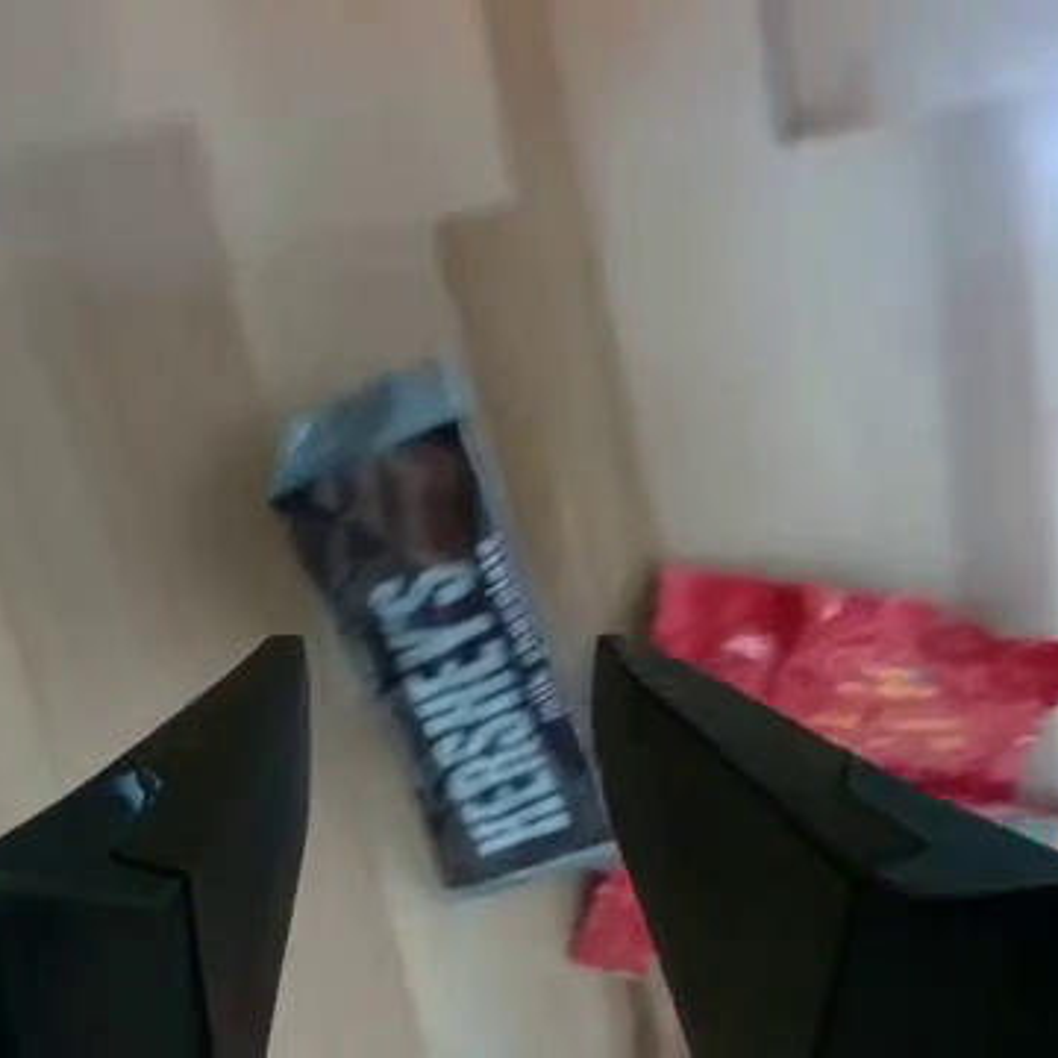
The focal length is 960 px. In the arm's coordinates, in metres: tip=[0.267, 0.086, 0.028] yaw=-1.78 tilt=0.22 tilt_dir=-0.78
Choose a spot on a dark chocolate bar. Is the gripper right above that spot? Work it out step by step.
Dark chocolate bar: at (442, 668)
Going straight down, the gripper lands at: (445, 626)
Offset right in the image ≈ 0.000 m
Offset up in the image ≈ -0.006 m
Image right, in the arm's axes = (cos(yaw), sin(yaw)) = (cos(-1.78), sin(-1.78)) = (-0.208, -0.978)
Image up, in the arm's axes = (-sin(yaw), cos(yaw)) = (0.978, -0.208)
Move = offset right · image right + offset up · image up = 0.000 · (-0.208, -0.978) + (-0.006) · (0.978, -0.208) = (-0.006, 0.001) m
Target = tip + move = (0.267, 0.086) + (-0.006, 0.001) = (0.261, 0.087) m
Distance to move = √((-0.006)² + 0.001²) = 0.006 m
Lined up (within 0.02 m)? 0.006 < 0.02, so yes
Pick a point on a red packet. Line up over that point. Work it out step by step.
Red packet: at (859, 700)
Going straight down, the gripper lands at: (445, 626)
Offset right in the image ≈ 0.074 m
Offset up in the image ≈ -0.020 m
Image right, in the arm's axes = (cos(yaw), sin(yaw)) = (cos(-1.78), sin(-1.78)) = (-0.208, -0.978)
Image up, in the arm's axes = (-sin(yaw), cos(yaw)) = (0.978, -0.208)
Move = offset right · image right + offset up · image up = 0.074 · (-0.208, -0.978) + (-0.020) · (0.978, -0.208) = (-0.035, -0.068) m
Target = tip + move = (0.267, 0.086) + (-0.035, -0.068) = (0.232, 0.018) m
Distance to move = √((-0.035)² + (-0.068)²) = 0.076 m
Lined up to begin with (within 0.02 m)? 0.076 ≥ 0.02, so no
